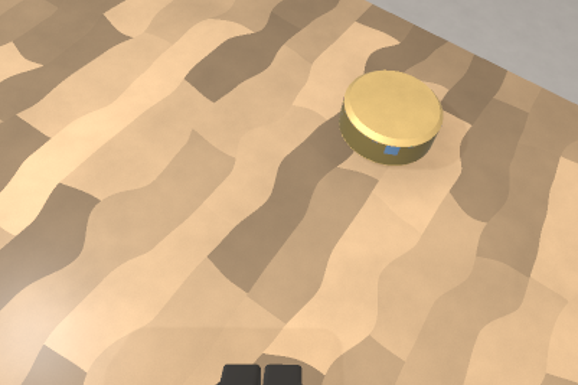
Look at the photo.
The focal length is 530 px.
Between the can and the surface at column 368, row 333, the end-of-arm tool is nearest to the surface at column 368, row 333.
The displacement from the fingertips to the surface at column 355, row 101 in the end-effector frame is 1.9 in right, 0.0 in up and 13.1 in forward.
